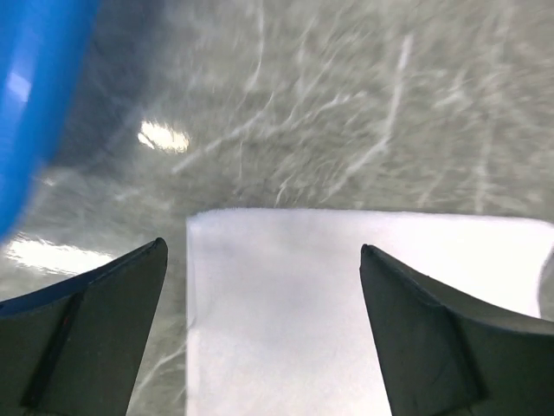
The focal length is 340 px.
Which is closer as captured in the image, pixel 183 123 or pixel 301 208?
pixel 183 123

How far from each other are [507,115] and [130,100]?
0.338 metres

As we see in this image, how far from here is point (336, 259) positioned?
0.292m

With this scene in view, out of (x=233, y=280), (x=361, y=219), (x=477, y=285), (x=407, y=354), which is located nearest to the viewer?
(x=407, y=354)

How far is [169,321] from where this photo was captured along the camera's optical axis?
0.863 ft

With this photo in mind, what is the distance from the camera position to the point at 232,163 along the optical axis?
0.260 meters

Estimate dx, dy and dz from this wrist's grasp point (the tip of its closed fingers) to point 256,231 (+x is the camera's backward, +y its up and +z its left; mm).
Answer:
(-122, 0, 9)

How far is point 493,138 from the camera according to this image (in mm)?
323

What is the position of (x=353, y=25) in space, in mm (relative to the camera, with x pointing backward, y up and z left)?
(-272, 149, -63)

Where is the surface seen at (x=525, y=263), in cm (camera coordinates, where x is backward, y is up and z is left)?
(-35.1, -5.6, -26.1)

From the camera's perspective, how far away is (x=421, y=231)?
31.1 cm

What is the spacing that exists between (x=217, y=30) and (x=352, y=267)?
217 millimetres

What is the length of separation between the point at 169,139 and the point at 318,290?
0.172 meters

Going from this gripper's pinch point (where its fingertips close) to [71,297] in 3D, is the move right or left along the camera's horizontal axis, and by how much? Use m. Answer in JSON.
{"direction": "left", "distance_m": 0.046}

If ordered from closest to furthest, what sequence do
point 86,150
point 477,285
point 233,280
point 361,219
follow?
point 86,150 → point 233,280 → point 361,219 → point 477,285

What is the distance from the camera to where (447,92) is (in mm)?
303

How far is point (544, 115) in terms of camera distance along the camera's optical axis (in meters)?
0.337

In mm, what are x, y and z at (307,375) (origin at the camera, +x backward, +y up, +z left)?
(-300, -147, -28)

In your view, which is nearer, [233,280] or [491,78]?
[233,280]

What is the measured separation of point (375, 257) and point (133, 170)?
18.6 cm

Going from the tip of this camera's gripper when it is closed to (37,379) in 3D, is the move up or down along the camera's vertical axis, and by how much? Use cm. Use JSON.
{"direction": "down", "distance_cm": 1.8}

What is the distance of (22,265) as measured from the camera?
0.231 metres

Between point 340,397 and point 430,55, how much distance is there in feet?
1.045

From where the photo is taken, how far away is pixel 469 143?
316mm

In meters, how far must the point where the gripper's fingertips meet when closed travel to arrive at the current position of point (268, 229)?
0.124

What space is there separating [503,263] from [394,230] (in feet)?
0.450

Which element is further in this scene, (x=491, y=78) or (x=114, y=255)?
(x=491, y=78)
